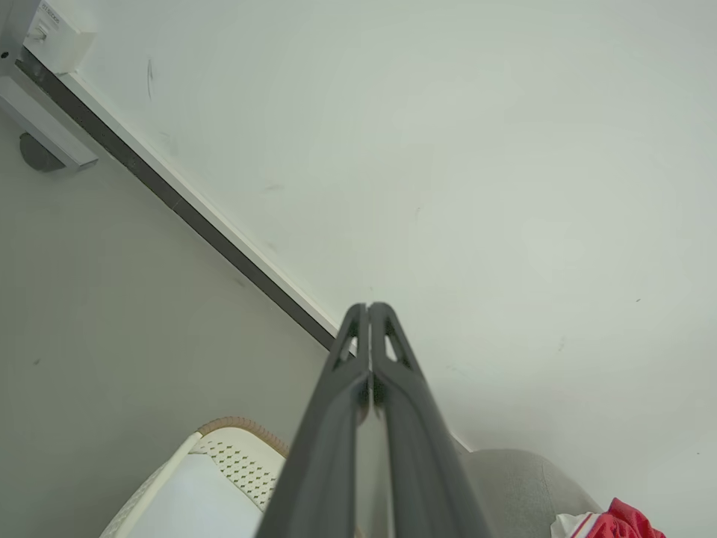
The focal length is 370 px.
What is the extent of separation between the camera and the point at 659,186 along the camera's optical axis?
0.569 m

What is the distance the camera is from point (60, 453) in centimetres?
38.9

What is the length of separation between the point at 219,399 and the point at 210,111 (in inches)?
18.87

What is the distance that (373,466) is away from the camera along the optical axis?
0.704 m

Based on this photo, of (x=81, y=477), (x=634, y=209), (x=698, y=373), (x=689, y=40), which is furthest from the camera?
(x=698, y=373)

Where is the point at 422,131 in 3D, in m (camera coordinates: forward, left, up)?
(0.586, -0.102, 0.219)

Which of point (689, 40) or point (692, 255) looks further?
point (692, 255)

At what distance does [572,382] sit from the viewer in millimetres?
789

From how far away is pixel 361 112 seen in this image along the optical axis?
587 mm

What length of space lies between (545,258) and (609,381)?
360mm

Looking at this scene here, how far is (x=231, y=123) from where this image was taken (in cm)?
62.6

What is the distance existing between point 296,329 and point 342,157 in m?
0.388

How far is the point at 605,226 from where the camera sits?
0.614m

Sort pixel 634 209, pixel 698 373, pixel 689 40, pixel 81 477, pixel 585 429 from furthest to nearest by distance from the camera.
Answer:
pixel 585 429 → pixel 698 373 → pixel 634 209 → pixel 689 40 → pixel 81 477

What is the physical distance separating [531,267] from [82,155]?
76.5cm

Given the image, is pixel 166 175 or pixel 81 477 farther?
pixel 166 175

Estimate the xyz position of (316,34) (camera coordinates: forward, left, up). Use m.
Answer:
(0.543, 0.062, 0.345)

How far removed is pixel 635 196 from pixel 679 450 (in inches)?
28.17

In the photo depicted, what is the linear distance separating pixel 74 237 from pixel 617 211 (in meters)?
0.867

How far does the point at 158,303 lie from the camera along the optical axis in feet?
1.939

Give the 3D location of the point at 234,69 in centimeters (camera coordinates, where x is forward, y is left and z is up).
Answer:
(58.2, 19.5, 31.6)

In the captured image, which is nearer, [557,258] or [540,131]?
[540,131]

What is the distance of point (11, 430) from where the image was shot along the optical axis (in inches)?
14.48
